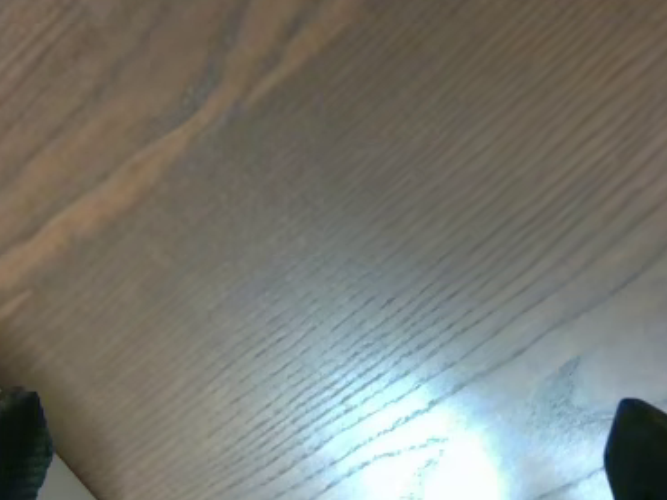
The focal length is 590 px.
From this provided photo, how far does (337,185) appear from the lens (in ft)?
0.858

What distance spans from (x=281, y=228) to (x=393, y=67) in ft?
0.282

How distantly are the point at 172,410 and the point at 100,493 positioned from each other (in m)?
0.064

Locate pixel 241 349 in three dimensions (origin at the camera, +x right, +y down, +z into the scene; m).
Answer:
(-0.044, 0.047, 0.281)

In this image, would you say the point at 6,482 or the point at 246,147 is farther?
the point at 246,147

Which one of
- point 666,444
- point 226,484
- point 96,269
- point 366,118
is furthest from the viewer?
point 226,484

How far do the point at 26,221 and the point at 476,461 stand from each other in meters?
0.244

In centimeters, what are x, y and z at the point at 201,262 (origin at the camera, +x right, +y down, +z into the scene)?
(-6.2, 0.6, 27.3)

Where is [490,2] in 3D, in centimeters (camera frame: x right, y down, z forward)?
(6.5, -10.3, 24.1)

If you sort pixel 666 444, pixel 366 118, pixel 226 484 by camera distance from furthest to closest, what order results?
pixel 226 484 → pixel 366 118 → pixel 666 444

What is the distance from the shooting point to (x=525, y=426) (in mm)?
281

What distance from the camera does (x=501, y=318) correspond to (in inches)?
10.64

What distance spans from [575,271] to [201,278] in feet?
0.558

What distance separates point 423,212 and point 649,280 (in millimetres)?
104

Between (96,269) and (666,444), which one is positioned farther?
(96,269)

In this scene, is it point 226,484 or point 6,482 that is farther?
point 226,484

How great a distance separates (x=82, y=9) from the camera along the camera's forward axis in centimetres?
25.1

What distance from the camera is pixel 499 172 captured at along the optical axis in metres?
0.256

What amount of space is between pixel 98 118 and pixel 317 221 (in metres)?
0.110

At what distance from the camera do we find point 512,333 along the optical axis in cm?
27.1

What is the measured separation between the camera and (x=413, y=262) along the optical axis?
267 millimetres

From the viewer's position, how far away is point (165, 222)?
0.270 meters

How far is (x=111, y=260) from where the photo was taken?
10.85 inches
